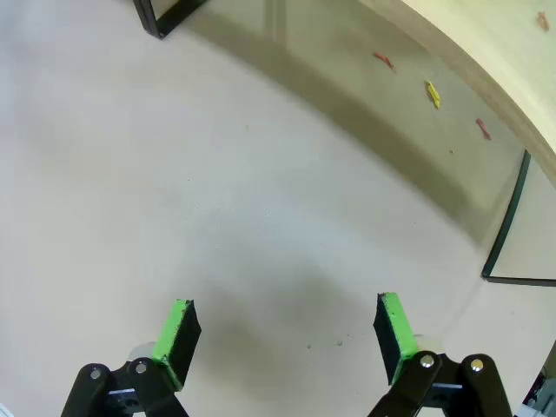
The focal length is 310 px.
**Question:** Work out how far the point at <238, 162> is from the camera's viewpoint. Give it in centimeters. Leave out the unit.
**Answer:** 24.7

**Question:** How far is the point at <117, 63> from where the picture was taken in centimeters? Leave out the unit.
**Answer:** 24.4

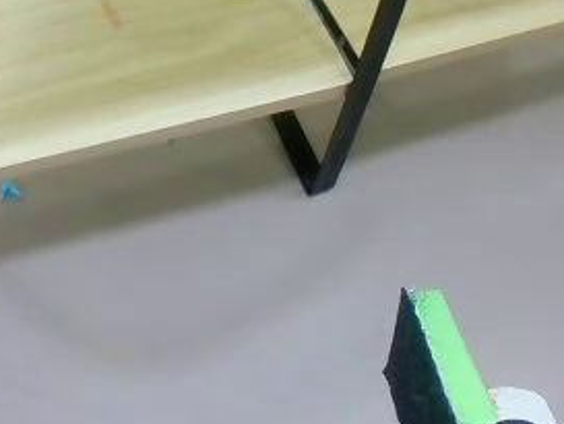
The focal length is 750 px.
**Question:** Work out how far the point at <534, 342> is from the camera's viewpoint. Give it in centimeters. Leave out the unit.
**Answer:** 61.1

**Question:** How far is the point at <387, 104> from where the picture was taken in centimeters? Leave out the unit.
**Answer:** 69.6

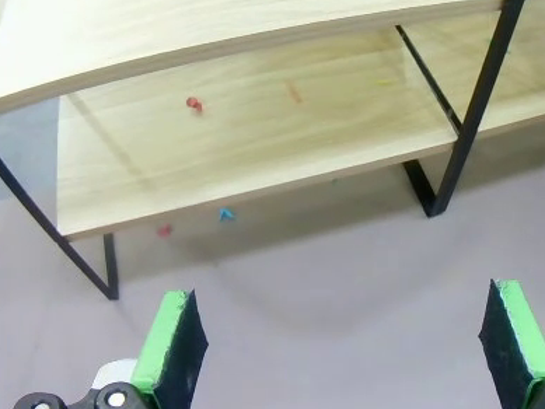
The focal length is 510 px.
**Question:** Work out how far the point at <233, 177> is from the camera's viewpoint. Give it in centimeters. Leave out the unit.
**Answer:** 47.1

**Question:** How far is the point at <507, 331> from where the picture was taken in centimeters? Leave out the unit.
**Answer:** 10.9

